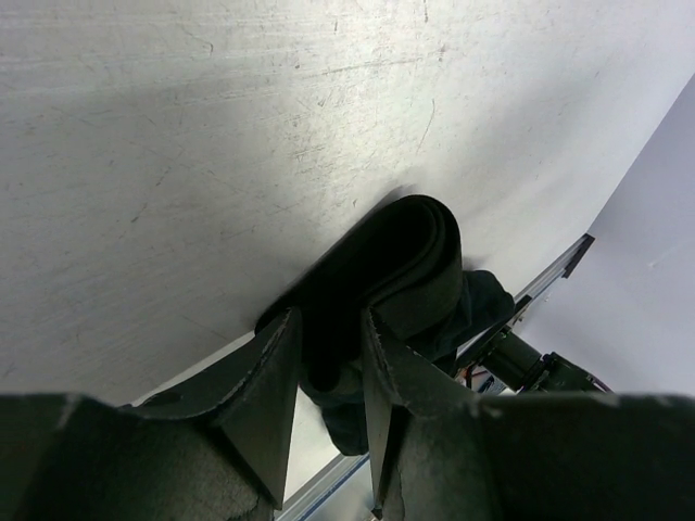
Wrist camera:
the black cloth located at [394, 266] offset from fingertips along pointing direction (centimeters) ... 2.2
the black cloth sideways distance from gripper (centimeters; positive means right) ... 2.3
